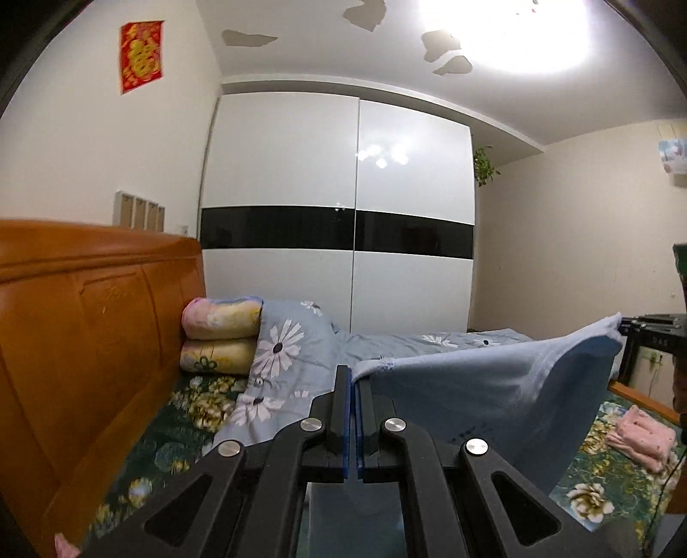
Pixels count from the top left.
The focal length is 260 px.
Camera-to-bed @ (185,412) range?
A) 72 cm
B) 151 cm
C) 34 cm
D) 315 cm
A)
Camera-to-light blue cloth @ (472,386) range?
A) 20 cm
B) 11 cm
B)
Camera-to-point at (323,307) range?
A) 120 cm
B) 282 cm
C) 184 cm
C)
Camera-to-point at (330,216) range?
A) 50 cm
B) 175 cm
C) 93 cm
B)
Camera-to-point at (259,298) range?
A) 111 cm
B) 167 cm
A)
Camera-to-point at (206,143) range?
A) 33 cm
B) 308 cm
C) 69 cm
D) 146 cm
D)
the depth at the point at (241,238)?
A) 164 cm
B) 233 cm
A)
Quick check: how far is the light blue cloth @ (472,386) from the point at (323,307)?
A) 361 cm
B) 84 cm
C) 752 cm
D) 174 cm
D)
